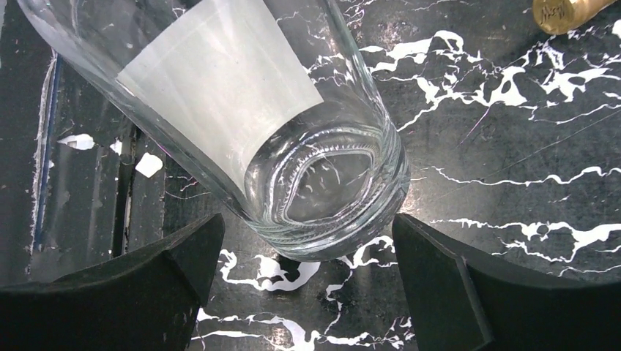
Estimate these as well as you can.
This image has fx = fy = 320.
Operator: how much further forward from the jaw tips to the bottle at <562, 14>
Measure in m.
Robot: 0.092 metres
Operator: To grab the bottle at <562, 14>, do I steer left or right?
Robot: right
